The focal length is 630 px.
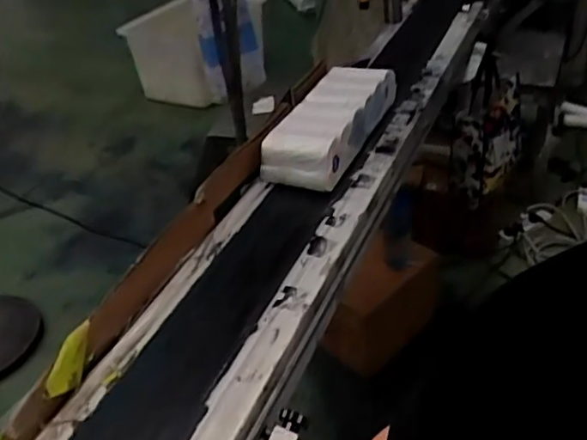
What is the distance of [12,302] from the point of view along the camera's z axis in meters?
2.069

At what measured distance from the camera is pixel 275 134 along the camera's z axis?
1.147 meters

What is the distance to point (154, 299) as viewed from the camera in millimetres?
962

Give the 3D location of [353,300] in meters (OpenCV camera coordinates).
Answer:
(0.155, 0.209, 1.631)

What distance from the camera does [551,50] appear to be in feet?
8.134

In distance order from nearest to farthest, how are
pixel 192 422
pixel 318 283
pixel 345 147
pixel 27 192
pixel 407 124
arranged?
pixel 192 422, pixel 318 283, pixel 345 147, pixel 407 124, pixel 27 192

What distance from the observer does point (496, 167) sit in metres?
1.897

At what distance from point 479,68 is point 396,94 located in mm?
464

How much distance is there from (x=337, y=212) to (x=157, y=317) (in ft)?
1.209

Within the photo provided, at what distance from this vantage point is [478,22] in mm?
1915

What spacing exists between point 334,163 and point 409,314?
2.636ft

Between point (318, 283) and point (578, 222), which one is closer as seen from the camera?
point (318, 283)

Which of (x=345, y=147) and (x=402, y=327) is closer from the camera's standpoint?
(x=345, y=147)

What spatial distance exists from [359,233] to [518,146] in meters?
1.067

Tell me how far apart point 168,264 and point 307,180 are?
0.314 metres

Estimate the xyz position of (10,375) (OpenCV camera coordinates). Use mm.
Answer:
(-845, 463, 1871)

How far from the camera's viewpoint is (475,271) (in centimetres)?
204.6

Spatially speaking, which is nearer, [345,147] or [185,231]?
[185,231]

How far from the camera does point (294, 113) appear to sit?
1219mm

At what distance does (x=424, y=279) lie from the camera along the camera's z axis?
1817 millimetres

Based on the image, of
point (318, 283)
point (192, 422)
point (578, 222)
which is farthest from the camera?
point (578, 222)

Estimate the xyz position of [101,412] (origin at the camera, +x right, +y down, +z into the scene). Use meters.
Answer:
(-0.241, 0.241, 0.786)

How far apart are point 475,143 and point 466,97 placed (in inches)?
9.92
